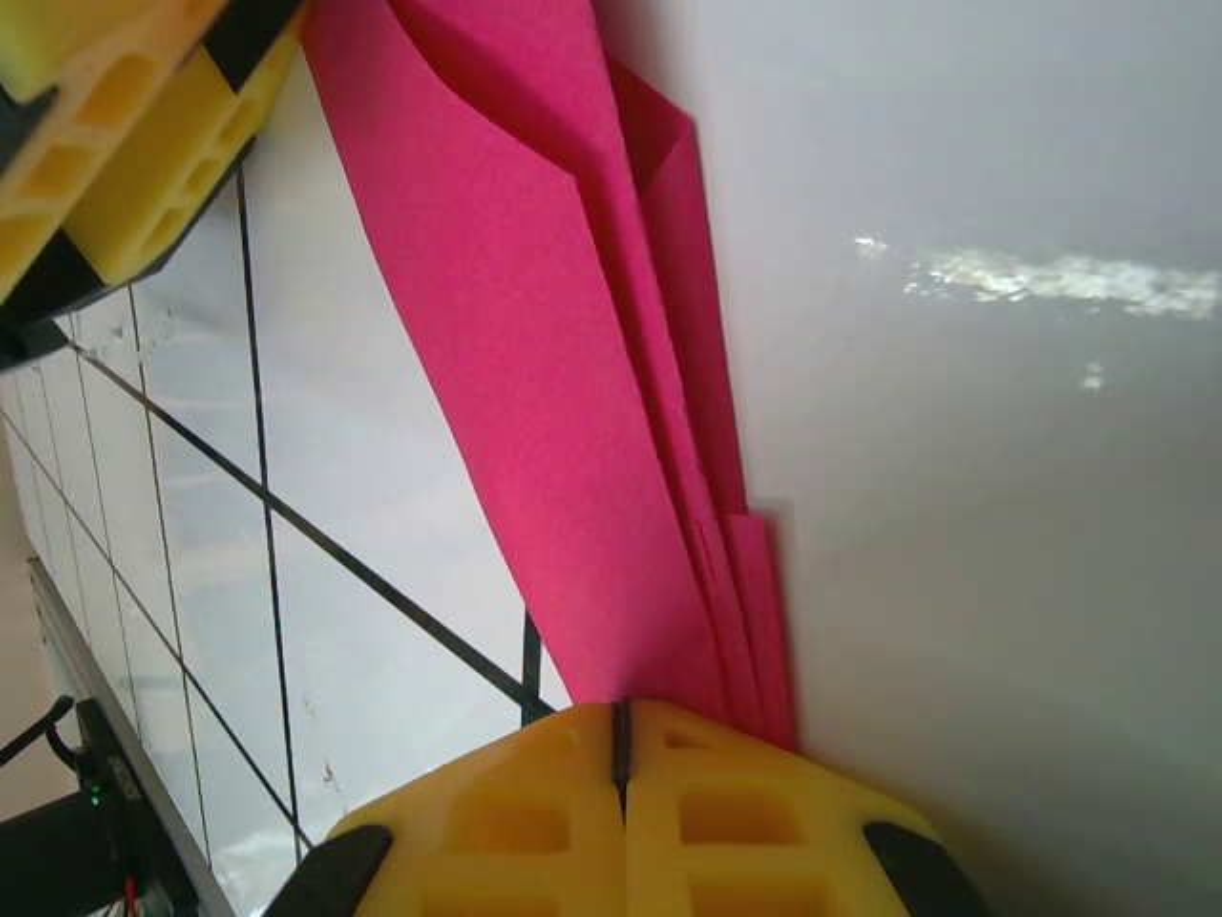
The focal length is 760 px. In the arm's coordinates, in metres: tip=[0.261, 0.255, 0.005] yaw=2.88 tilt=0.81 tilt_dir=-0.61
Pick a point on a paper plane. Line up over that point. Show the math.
Paper plane: at (554, 346)
Where the gripper would land: (644, 735)
Offset right in the picture ≈ -0.009 m
Offset up in the picture ≈ 0.048 m
Picture right, in the arm's axes = (cos(yaw), sin(yaw)) = (cos(2.88), sin(2.88)) = (-0.966, 0.259)
Picture up, in the arm's axes = (-sin(yaw), cos(yaw)) = (-0.259, -0.966)
Move = offset right × picture right + offset up × picture up = -0.009 × (-0.966, 0.259) + 0.048 × (-0.259, -0.966) = (-0.004, -0.049) m
New position = tip + move = (0.261, 0.255) + (-0.004, -0.049) = (0.257, 0.206) m
Distance to move = √((-0.004)² + (-0.049)²) = 0.049 m
Lined up before the move (within 0.02 m)? 0.049 ≥ 0.02, so no
